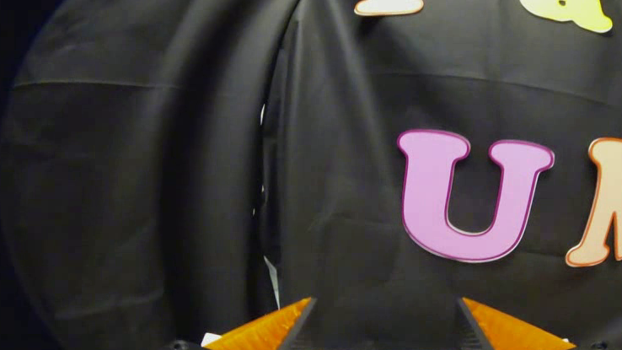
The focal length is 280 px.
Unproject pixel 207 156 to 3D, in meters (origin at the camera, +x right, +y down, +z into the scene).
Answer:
(-0.191, -0.038, 0.469)

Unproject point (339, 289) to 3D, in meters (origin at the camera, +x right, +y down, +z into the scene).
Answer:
(0.048, 0.279, 0.534)

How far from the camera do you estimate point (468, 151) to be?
0.419 meters

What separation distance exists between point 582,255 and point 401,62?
57.1cm

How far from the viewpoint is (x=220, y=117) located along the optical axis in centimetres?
47.7

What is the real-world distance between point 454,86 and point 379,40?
0.204 m

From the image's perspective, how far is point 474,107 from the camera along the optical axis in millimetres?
406

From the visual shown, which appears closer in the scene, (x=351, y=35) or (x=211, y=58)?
(x=211, y=58)

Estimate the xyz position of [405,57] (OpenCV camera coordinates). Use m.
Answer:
(0.174, -0.272, 0.473)

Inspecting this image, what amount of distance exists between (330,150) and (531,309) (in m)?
0.567

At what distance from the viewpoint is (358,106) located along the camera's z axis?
523 millimetres

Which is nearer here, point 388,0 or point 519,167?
point 519,167

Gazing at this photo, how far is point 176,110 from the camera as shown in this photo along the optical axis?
393mm

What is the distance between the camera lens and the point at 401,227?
488mm

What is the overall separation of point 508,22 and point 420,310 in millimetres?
711

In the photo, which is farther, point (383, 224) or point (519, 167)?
point (383, 224)

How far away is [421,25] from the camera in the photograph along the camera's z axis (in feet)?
1.473

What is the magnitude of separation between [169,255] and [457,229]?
52.1cm

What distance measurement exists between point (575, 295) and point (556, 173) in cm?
30.7

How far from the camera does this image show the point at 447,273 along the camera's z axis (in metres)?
0.446

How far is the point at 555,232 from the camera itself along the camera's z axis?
0.321m
